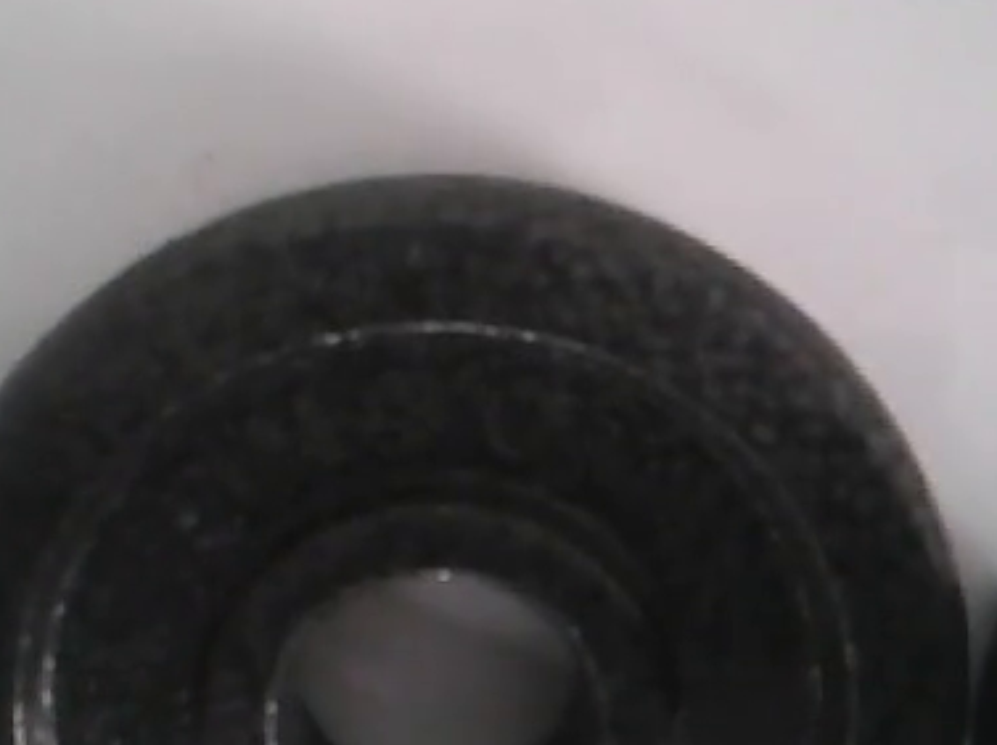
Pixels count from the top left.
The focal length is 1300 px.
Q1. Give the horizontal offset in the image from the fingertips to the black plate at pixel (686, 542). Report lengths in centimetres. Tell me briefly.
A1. That's 1.7 centimetres to the right.

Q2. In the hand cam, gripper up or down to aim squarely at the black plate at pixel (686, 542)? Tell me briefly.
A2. It has to go up to point at the black plate at pixel (686, 542).

